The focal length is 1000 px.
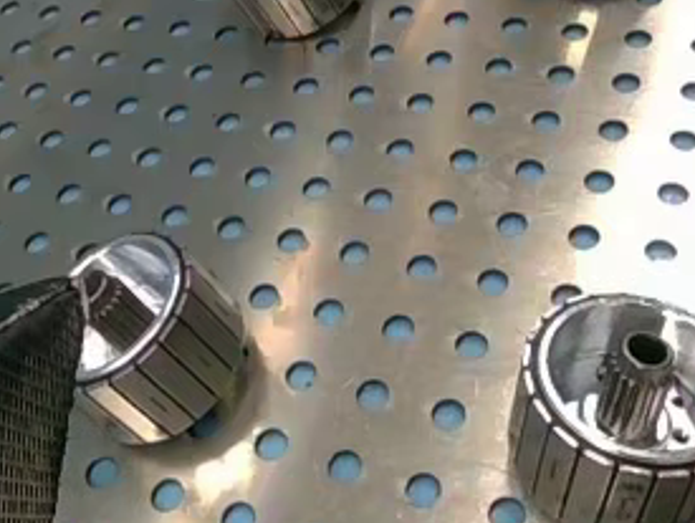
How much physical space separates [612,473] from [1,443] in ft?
0.346

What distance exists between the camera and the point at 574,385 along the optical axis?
0.165 meters

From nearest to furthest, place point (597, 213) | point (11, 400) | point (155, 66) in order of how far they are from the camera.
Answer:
1. point (11, 400)
2. point (597, 213)
3. point (155, 66)

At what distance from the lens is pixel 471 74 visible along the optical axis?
245mm

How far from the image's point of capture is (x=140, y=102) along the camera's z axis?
263 millimetres

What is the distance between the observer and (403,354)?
0.204m

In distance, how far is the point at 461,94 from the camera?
241mm

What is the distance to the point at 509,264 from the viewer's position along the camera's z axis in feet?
0.693

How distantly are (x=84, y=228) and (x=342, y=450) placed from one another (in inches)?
3.54

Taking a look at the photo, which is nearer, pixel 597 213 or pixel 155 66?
pixel 597 213

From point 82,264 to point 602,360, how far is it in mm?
100

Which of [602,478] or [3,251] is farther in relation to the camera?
[3,251]

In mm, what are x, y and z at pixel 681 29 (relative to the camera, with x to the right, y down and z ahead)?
(81, -56, 239)

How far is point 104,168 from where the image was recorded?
25.2 centimetres

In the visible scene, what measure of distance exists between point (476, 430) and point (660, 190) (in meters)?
0.068

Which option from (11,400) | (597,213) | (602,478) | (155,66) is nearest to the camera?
(11,400)

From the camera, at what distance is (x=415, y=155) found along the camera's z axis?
0.233 m

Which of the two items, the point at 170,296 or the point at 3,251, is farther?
the point at 3,251

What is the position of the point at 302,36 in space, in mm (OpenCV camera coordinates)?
(-12, -61, 266)

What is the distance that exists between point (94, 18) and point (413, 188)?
124 mm

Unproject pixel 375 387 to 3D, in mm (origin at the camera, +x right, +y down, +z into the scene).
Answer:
(5, 25, 202)

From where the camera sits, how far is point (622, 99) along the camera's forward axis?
0.230m
